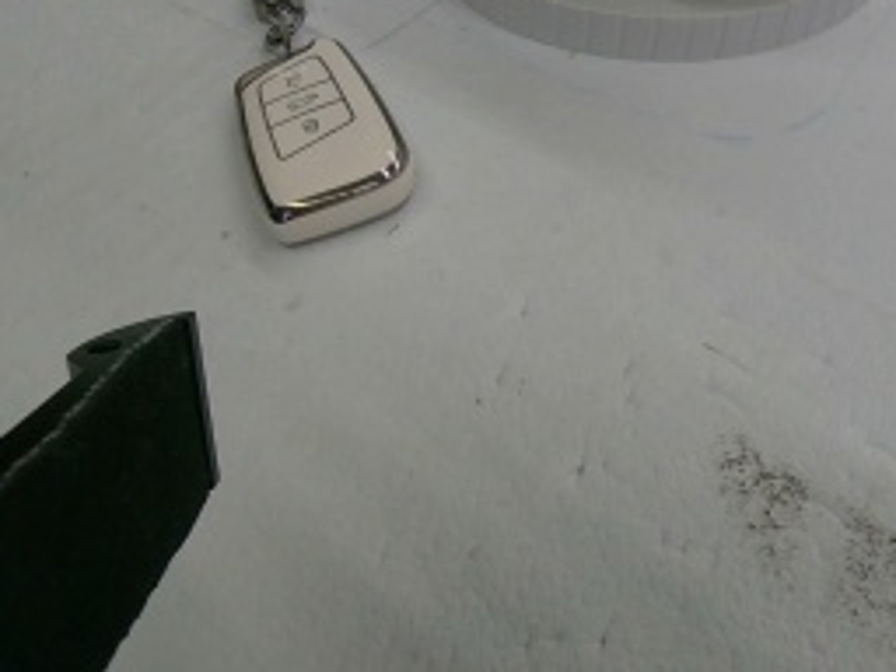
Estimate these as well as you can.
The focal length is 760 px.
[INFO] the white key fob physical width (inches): 1.5
